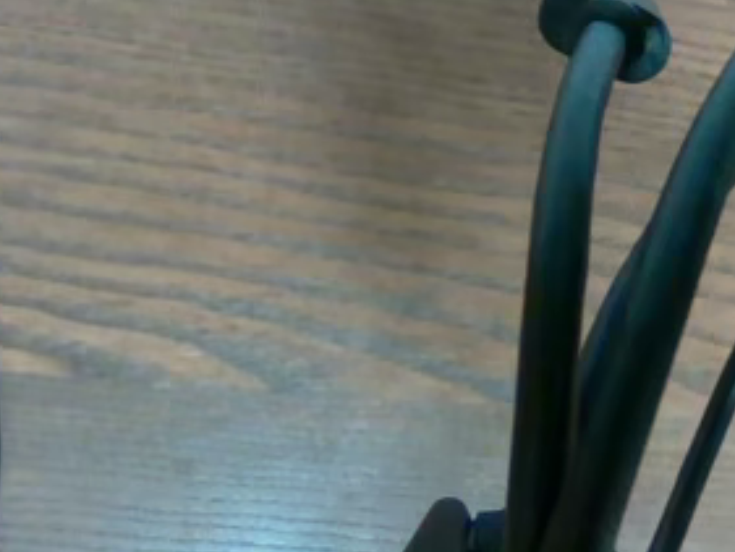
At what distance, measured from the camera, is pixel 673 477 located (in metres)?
0.272

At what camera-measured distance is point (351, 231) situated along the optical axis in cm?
28.3

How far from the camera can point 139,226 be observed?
285 millimetres

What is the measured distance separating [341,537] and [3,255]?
0.450 ft

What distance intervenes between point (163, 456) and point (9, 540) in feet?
0.164

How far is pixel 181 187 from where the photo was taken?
0.939 feet

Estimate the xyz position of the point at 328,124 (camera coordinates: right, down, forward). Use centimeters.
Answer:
(-1.2, -5.0, 28.7)

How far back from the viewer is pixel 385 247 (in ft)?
0.926

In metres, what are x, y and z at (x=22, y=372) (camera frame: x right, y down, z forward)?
(-0.104, 0.029, 0.282)

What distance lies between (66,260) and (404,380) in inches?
4.42

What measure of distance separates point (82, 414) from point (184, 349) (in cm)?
3.6

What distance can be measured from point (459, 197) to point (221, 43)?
0.094 meters

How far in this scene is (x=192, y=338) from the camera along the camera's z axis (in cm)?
28.2

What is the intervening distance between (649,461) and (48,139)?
22.1 cm

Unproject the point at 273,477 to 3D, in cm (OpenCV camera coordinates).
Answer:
(-2.8, 6.3, 27.7)

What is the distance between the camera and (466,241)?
0.924 feet

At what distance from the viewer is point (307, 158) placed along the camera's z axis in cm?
28.6

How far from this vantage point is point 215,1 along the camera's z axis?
29.2 cm
